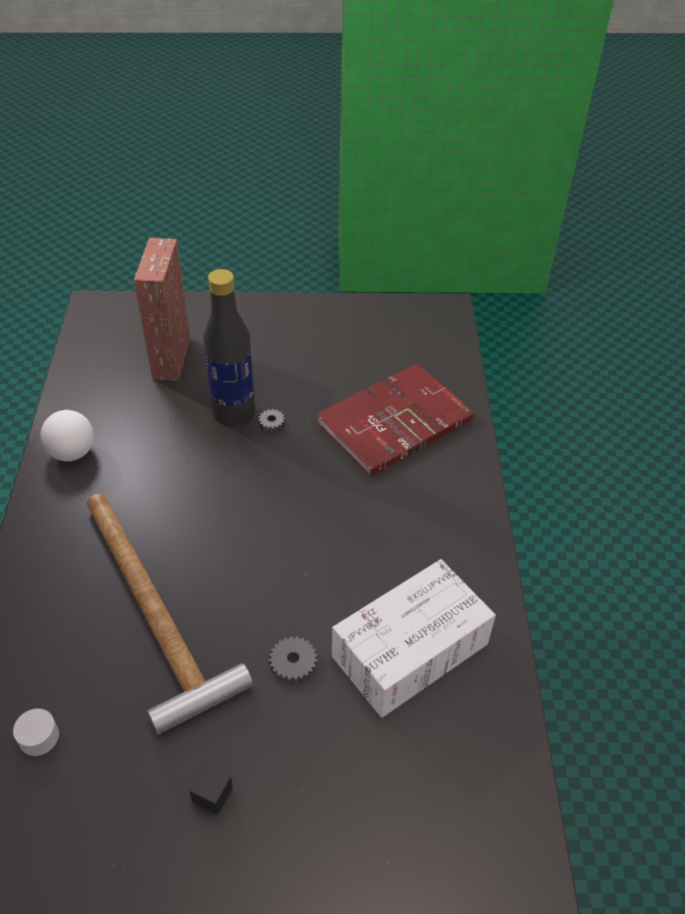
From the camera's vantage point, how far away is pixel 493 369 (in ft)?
7.728

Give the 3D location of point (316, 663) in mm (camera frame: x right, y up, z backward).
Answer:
(-29, -229, -996)

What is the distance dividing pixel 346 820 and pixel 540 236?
1.892 meters

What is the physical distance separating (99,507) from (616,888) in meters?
1.077

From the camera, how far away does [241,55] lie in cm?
356.5

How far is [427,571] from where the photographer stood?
1011 millimetres

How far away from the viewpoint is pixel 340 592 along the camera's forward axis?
1065mm

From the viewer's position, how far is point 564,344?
2.431 metres

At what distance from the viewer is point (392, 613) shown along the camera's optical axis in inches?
38.32

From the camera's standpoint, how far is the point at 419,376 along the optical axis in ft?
4.261

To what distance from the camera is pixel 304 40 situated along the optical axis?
3.670 m

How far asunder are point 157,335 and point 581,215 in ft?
6.549

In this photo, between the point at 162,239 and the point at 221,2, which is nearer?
the point at 162,239

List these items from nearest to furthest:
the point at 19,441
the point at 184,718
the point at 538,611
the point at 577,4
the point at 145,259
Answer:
the point at 184,718, the point at 145,259, the point at 538,611, the point at 577,4, the point at 19,441

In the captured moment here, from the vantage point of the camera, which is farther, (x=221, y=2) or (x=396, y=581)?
(x=221, y=2)

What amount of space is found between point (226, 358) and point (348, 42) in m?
1.216

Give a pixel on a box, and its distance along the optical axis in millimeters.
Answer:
(411,636), 955 millimeters

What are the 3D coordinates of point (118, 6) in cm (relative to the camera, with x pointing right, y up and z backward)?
(-90.2, 180.9, -361.1)
